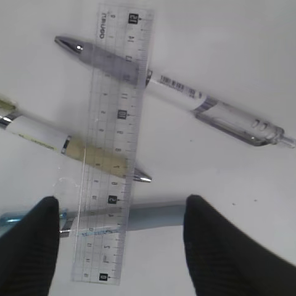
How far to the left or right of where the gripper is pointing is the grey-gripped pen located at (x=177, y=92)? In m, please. Right by 0.030 m
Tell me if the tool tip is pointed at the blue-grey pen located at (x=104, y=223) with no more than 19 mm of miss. No
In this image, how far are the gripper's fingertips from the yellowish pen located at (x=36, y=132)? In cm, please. Approx. 7.1 cm
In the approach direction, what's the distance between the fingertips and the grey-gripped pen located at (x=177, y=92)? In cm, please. Approx. 5.6 cm
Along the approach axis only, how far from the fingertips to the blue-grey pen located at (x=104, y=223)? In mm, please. Approx. 44 mm
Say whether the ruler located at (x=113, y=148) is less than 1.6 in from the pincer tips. No
